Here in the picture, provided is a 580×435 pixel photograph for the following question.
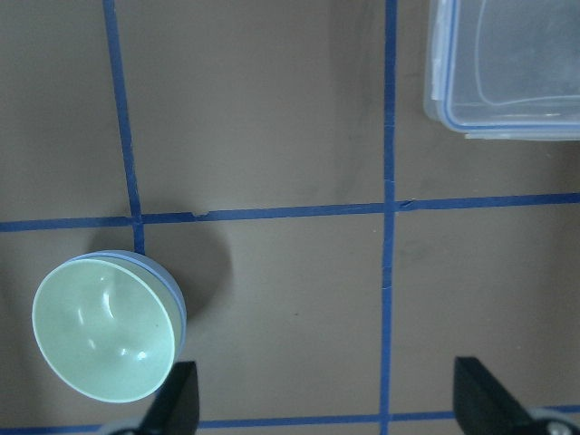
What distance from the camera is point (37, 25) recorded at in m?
0.364

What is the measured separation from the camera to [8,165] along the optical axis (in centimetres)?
39.5

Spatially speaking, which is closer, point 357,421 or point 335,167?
point 335,167

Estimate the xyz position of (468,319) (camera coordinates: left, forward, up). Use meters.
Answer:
(-0.183, 0.433, -0.104)

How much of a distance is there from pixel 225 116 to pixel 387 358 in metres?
0.296

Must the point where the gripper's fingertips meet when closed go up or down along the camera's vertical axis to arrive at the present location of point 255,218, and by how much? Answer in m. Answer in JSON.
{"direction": "up", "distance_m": 0.058}

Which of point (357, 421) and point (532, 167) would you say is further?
point (357, 421)

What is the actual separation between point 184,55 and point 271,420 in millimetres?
386

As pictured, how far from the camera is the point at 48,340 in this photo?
38.0cm

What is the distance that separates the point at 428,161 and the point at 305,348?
0.226 metres

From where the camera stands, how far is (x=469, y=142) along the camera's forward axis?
0.388m

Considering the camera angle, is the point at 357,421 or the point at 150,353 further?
the point at 357,421

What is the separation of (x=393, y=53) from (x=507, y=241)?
0.696 feet

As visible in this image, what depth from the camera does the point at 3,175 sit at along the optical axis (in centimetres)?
39.7

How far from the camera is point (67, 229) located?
41.1 cm

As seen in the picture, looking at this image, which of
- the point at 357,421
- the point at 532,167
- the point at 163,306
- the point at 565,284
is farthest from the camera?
the point at 357,421

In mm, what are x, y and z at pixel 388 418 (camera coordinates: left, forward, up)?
(-107, 463, -220)

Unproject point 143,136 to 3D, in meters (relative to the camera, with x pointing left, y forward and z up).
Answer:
(0.136, 0.388, 0.076)

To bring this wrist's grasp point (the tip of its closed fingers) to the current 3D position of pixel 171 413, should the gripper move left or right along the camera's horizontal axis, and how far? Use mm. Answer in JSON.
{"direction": "left", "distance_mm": 45}

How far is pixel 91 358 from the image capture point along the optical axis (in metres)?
0.410

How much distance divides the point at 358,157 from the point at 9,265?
1.188ft

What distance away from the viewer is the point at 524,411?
112mm

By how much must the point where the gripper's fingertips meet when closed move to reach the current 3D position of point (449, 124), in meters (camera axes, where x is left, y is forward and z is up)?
(-0.105, 0.150, 0.127)

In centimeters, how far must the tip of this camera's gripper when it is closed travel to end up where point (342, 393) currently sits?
32.6

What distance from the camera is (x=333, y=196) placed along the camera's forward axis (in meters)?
0.401

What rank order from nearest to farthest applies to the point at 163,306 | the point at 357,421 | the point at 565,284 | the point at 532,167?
the point at 163,306 → the point at 532,167 → the point at 565,284 → the point at 357,421

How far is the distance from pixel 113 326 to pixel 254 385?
0.520 feet
